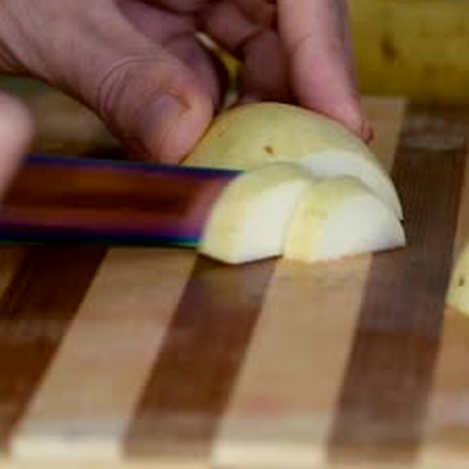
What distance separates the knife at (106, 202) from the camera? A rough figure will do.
77 centimeters
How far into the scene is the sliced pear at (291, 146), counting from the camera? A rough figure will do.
78 centimeters
